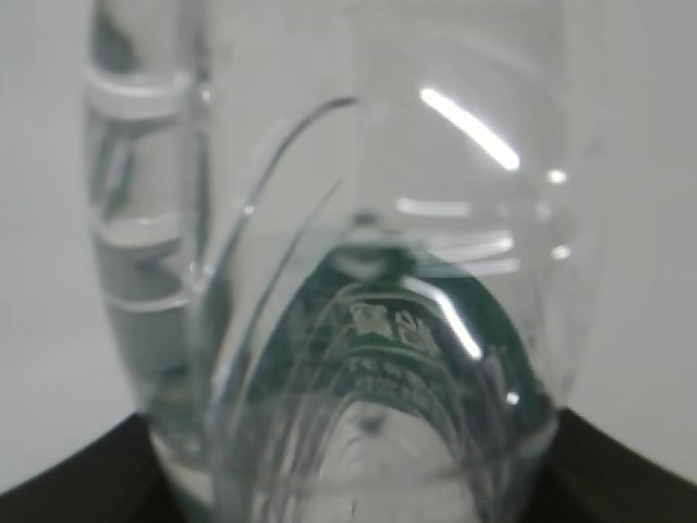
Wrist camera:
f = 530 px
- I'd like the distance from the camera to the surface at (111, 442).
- approx. 78 mm
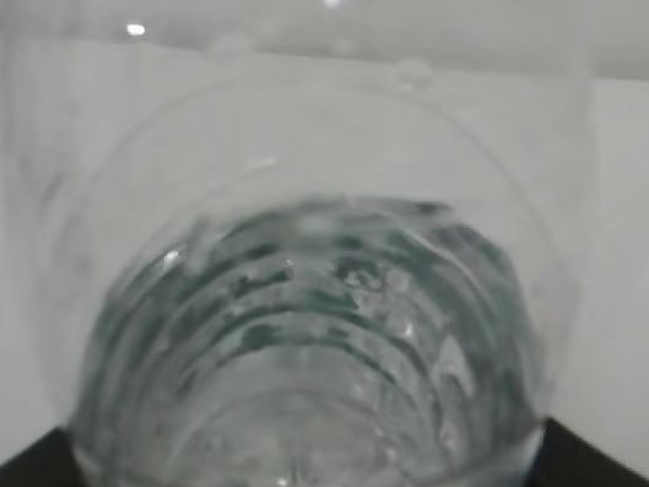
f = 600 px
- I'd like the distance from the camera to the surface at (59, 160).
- approx. 346 mm
